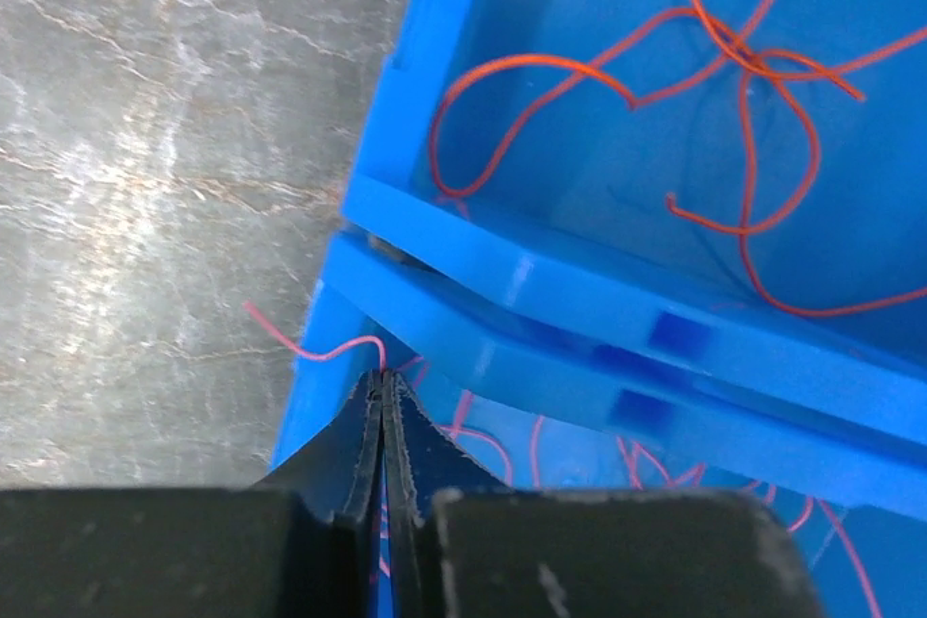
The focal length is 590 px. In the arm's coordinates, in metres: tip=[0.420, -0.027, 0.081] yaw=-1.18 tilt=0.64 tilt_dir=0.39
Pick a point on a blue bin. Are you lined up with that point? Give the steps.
Blue bin: at (878, 226)
Spot straight below the gripper: (383, 360)
Gap right in the picture: about 0.172 m
Gap up in the picture: about 0.033 m
Picture right, in the arm's axes = (cos(yaw), sin(yaw)) = (cos(-1.18), sin(-1.18)) = (0.381, -0.925)
Picture up, in the arm's axes = (-sin(yaw), cos(yaw)) = (0.925, 0.381)
Move = gap right * picture right + gap up * picture up = 0.172 * (0.381, -0.925) + 0.033 * (0.925, 0.381) = (0.096, -0.147) m
Target = tip + move = (0.420, -0.027) + (0.096, -0.147) = (0.516, -0.174) m
Distance to move = sqrt(0.096^2 + (-0.147)^2) = 0.176 m
Lined up (within 0.02 m)? 0.176 >= 0.02, so no
